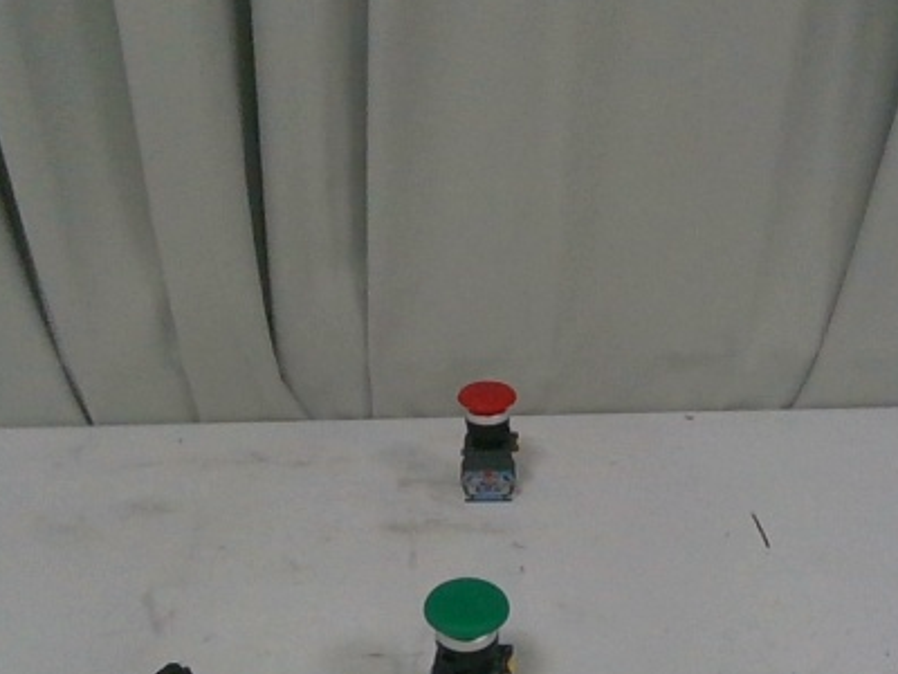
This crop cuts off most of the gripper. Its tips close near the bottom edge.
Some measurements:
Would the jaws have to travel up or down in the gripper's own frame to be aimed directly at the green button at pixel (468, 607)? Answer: Down.
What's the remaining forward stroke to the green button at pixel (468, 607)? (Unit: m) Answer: Around 0.235 m.
